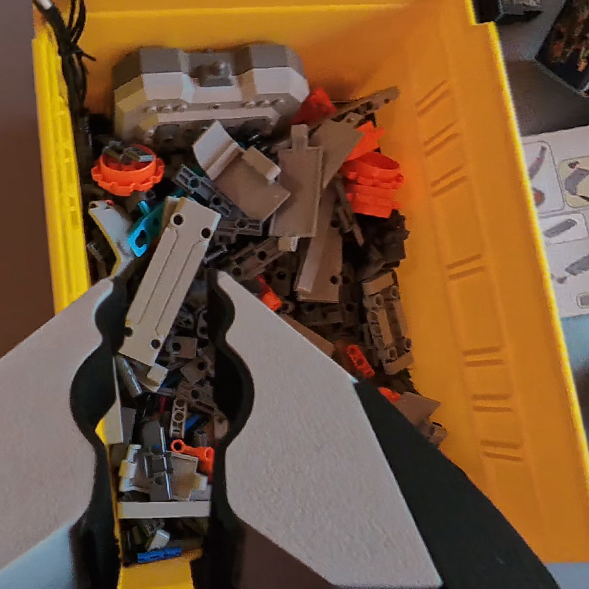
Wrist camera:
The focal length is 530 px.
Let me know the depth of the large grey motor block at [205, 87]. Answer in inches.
10.9 in
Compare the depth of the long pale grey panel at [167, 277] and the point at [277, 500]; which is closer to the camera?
The point at [277, 500]
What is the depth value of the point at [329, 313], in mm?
321 mm
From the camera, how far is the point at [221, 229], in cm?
28.7 cm
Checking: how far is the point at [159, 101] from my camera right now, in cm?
26.7 cm
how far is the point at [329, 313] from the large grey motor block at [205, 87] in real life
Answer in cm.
14.0 cm
